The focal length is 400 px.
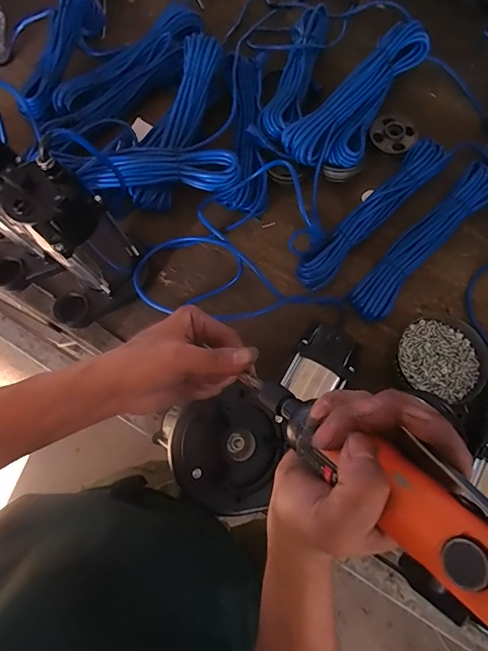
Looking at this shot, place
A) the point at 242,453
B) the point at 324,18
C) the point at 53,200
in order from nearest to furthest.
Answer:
the point at 242,453 → the point at 53,200 → the point at 324,18

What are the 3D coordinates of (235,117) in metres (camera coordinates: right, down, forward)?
(-0.015, -0.380, 0.728)

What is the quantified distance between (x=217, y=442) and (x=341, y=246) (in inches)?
16.00

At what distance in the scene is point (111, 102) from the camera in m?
0.802

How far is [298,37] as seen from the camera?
79.4 cm

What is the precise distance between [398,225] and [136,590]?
65.9 centimetres

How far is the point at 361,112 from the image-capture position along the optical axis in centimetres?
71.3

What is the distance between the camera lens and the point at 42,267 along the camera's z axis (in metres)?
0.685

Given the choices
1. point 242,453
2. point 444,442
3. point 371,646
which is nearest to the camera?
point 444,442

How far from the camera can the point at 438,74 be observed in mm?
794

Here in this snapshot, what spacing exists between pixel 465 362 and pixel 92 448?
130.0 centimetres

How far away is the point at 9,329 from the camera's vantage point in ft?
2.335

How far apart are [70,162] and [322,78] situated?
1.682ft

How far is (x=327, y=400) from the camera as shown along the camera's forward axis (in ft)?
0.784

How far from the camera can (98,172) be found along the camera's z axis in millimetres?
676

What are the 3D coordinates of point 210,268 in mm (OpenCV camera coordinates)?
(-58, -100, 712)

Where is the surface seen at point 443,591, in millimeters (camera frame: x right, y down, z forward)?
(92, 122, 186)

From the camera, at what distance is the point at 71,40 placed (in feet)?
2.792

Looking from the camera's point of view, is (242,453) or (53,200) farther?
(53,200)

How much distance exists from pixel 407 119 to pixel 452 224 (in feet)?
0.899

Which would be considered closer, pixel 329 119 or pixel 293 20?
pixel 329 119

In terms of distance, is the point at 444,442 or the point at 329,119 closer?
the point at 444,442

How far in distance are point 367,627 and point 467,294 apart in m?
1.168
